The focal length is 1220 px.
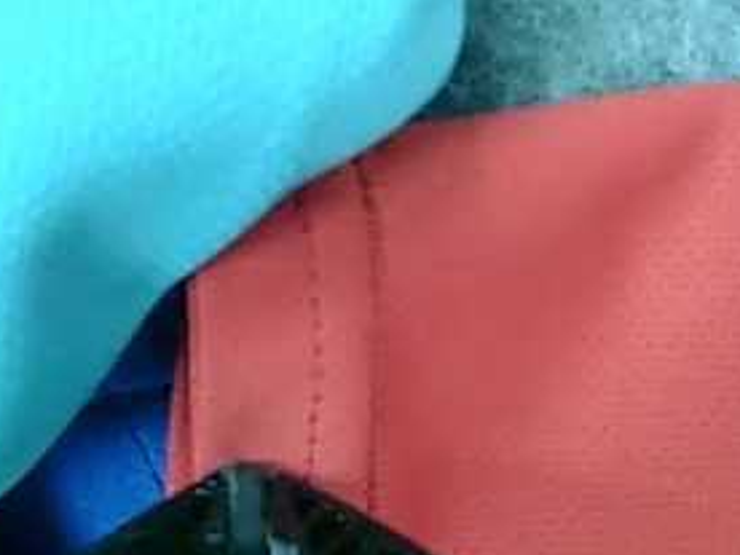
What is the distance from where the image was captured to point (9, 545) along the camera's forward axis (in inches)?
5.04

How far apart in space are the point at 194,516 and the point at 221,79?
4.6cm

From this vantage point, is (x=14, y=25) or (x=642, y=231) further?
(x=642, y=231)

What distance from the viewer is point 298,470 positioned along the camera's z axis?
125 mm

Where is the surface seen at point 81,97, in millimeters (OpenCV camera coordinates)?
(-21, -13, 88)

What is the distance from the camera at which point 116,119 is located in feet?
0.29

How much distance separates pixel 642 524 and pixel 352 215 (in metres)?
0.04

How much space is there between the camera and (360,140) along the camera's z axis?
10.5 centimetres

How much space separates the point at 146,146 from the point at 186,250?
0.56 inches

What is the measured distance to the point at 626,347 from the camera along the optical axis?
130mm

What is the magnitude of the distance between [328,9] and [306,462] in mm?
51

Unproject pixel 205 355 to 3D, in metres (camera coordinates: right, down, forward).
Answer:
(-0.017, 0.008, 0.123)

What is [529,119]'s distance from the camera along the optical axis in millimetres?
131

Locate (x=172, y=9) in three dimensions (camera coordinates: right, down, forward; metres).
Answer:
(-0.014, -0.020, 0.089)

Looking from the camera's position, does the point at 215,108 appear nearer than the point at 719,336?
Yes

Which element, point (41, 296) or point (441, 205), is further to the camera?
point (441, 205)

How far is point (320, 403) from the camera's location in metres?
0.13

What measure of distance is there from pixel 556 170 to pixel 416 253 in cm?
1.7

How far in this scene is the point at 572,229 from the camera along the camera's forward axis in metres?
0.13

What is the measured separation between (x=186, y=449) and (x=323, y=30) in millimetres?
52

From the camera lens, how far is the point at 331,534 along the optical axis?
4.59 inches
